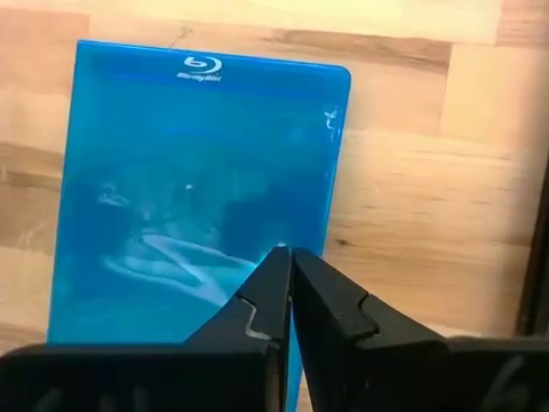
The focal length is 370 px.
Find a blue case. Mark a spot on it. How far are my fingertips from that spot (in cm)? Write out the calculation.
Where the fingertips would meet: pixel (297, 267), depth ≈ 10.9 cm
Blue case: pixel (197, 184), depth ≈ 18.0 cm
Forward = object depth − fingertip depth = 18.0 − 10.9 = 7.1 cm
Right of the fingertips ≈ -4.2 cm
Down from the fingertips ≈ -2.8 cm
Distance = √(forward² + right² + down²) = √(7.1² + (-4.2)² + (-2.8)²) = 8.7 cm
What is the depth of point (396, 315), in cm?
6.6
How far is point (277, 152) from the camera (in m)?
0.172
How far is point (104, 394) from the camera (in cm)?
3.6
